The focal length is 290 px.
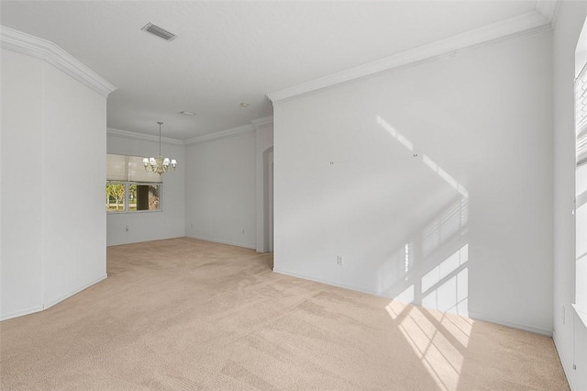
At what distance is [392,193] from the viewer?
3537 millimetres

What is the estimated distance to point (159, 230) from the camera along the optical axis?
8.18m

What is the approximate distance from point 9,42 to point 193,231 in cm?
621

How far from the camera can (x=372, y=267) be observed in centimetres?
371

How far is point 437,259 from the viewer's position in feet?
10.5

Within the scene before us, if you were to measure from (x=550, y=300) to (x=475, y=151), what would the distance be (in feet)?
5.04

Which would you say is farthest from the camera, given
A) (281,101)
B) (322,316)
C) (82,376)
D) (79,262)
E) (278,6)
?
(281,101)

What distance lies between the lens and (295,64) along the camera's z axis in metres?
3.68

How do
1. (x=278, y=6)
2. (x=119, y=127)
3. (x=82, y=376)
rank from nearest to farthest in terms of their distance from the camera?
(x=82, y=376) → (x=278, y=6) → (x=119, y=127)

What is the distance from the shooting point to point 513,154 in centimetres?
280

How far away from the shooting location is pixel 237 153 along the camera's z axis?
7395 millimetres

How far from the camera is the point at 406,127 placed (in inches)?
135

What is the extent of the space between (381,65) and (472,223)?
215cm

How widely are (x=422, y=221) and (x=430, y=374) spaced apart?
5.45 feet

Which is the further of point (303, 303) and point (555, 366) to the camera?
point (303, 303)

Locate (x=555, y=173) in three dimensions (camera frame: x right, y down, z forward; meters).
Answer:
(2.33, -0.19, 2.54)

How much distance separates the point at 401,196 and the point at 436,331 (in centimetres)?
148

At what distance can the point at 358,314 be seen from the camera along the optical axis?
310 cm

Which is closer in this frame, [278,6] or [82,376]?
[82,376]

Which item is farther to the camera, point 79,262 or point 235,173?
point 235,173

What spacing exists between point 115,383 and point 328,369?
4.91 feet

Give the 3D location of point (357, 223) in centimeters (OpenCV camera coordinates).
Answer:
(86, 38, 385)

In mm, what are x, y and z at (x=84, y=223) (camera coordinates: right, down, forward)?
(-2895, 388, 3959)
